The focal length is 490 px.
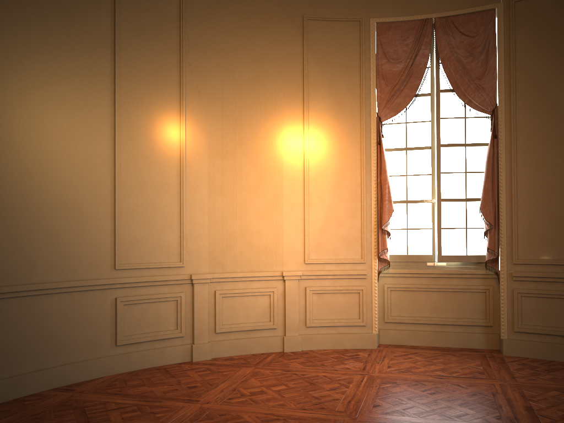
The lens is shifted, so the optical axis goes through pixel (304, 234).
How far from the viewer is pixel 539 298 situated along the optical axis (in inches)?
198

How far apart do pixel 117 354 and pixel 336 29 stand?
4.19m

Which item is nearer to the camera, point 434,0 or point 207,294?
point 207,294

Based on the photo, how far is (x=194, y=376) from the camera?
4.44 metres

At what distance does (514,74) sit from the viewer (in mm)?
5157

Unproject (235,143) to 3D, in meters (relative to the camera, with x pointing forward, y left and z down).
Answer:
(5.30, 0.75, -0.98)

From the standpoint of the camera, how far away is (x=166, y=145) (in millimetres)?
4921

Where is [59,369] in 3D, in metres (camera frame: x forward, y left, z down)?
(4.14, 2.07, 1.15)

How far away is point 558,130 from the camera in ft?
16.2

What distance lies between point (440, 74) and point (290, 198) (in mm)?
2221

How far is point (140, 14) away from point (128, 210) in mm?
1922

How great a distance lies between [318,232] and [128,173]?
2.11 metres

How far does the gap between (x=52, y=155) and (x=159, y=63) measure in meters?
1.45

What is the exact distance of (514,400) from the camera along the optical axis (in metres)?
3.73

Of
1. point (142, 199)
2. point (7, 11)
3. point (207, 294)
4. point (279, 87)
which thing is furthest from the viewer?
point (279, 87)

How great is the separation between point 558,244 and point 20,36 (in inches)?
206

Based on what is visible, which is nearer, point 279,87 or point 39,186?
point 39,186

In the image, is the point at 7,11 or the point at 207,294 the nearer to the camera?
the point at 7,11

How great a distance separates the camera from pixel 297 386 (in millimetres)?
4113

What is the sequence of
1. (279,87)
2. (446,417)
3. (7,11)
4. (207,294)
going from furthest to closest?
(279,87)
(207,294)
(7,11)
(446,417)

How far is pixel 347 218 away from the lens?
5.57 m

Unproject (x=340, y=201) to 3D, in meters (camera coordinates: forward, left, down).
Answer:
(5.57, -0.41, -0.37)

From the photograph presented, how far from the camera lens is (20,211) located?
3.92 meters
